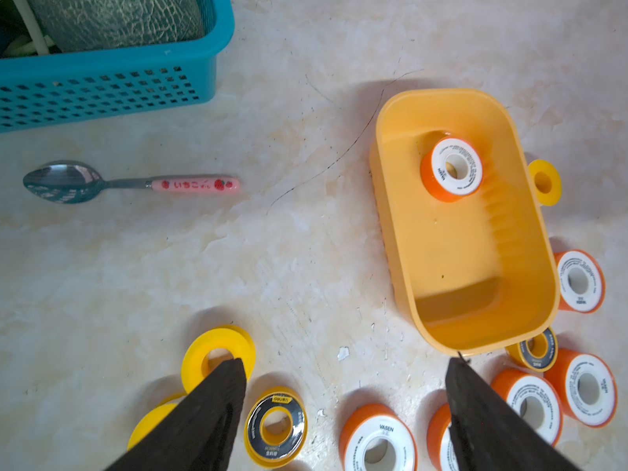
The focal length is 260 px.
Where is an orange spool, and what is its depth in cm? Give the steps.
Pixel: (581, 376)
Edge pixels: (568, 415), (598, 358)
Size in pixels = sqrt((598 - 568)**2 + (415 - 358)**2) = 64 px
True size ~ 7.1 cm
Depth = focal length * true size / size in pixels = 260 * 7.1 / 64 = 28.8 cm
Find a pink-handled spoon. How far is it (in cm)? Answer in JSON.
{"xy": [68, 182], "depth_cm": 23.3}
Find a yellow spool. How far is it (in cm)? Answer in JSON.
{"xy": [546, 179], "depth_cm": 33.7}
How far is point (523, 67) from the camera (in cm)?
38.8
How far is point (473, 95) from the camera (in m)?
0.287
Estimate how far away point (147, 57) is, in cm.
18.3
